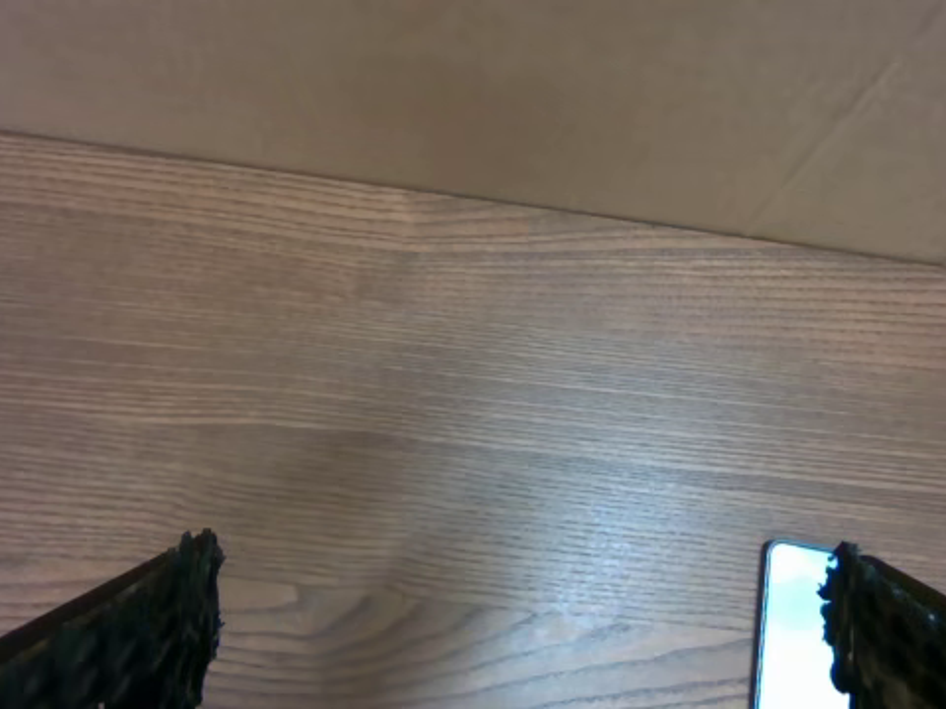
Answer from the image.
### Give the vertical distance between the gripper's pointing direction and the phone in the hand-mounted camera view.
down: 0.243 m

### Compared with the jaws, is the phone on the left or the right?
right

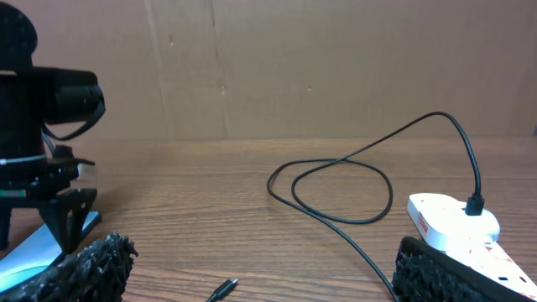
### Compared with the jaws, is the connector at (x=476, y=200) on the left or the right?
right

